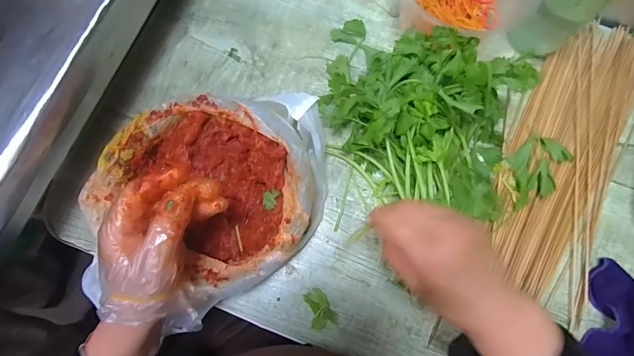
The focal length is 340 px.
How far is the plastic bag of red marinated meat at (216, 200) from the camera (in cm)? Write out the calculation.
Opposite edges: (78, 202), (313, 202)
Physical size ≈ 26.1 cm
Apparent size = 313 - 78 = 235 px
Depth = focal length * physical size / apparent size = 340 * 26.1 / 235 = 37.8 cm
